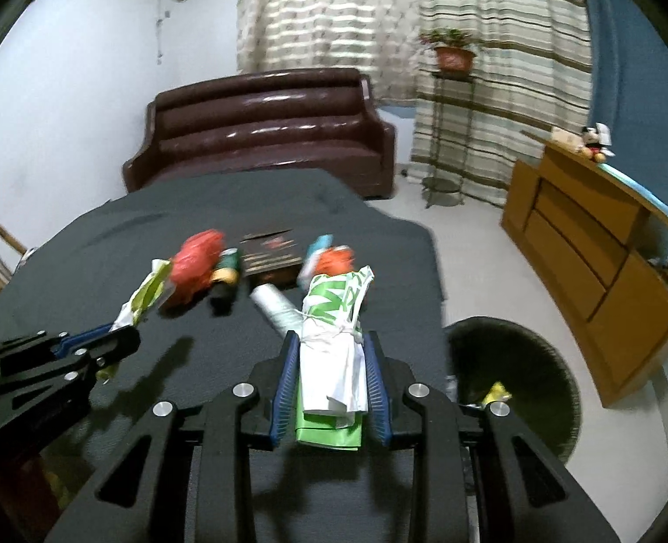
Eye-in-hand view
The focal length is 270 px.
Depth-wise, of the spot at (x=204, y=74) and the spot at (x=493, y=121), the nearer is the spot at (x=493, y=121).
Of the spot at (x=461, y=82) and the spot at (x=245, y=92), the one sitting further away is the spot at (x=245, y=92).
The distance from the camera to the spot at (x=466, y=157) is 1.59 m.
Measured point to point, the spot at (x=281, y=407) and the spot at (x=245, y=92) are 2.16 m apart.
